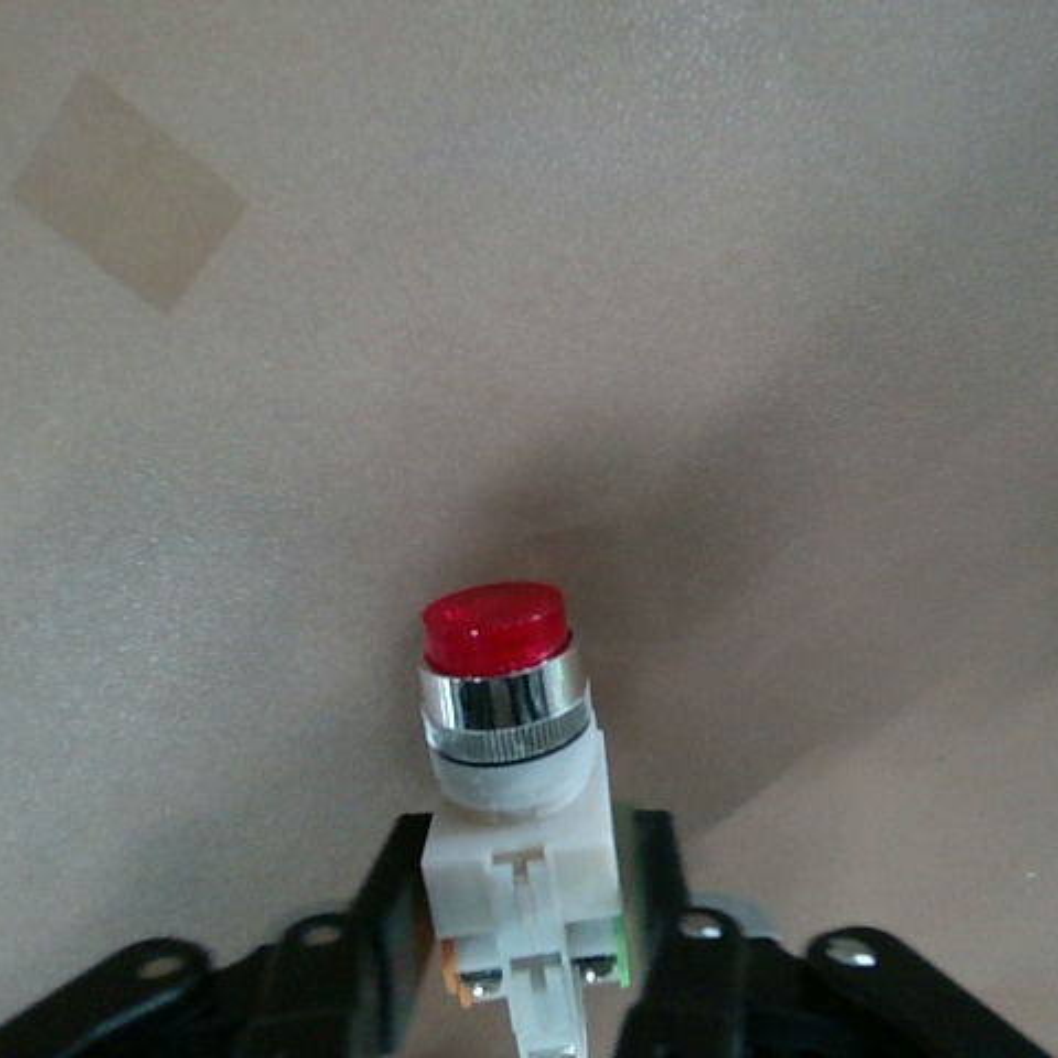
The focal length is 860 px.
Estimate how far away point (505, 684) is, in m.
0.127
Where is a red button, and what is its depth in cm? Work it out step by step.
Position in the image: (490, 629)
Edges: (425, 640), (567, 619)
Span in pixels = sqrt((567 - 425)**2 + (640 - 619)**2) = 144 px
Real span ~ 2.2 cm
Depth = focal length * real span / span in pixels = 860 * 2.2 / 144 = 13.1 cm
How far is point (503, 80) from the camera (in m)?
0.132
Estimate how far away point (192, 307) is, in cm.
13.9
